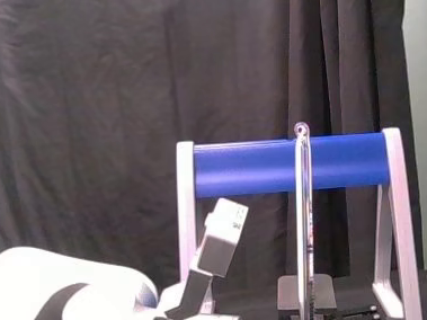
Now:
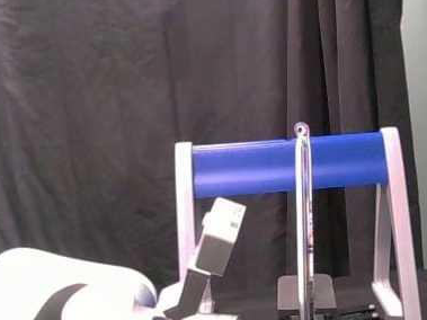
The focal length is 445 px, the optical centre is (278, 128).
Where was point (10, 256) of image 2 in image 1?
[10, 255]
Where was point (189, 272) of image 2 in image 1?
[191, 272]
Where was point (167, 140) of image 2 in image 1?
[167, 138]
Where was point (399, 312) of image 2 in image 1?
[400, 313]
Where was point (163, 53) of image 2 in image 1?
[165, 51]
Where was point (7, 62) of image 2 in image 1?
[8, 59]
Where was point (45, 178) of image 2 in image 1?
[45, 176]
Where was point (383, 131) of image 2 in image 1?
[385, 131]
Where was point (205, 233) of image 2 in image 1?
[208, 234]
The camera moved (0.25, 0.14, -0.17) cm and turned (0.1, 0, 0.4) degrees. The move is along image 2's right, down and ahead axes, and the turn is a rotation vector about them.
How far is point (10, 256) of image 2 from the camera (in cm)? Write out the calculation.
In image 1: (10, 255)
Lens distortion: small
With the camera's turn undone = (10, 255) rotated by (-0.1, 0, -0.4) degrees = (11, 258)
Shift in y = 258 - 256 = 2 px, too small to triangulate
Depth: about 45.2 cm
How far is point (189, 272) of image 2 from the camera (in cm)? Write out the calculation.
In image 1: (191, 272)
Lens distortion: small
With the camera's turn undone = (191, 272) rotated by (-0.1, 0, -0.4) degrees = (192, 273)
Shift in x = 192 - 189 = 3 px, too small to triangulate
Depth: about 32.7 cm
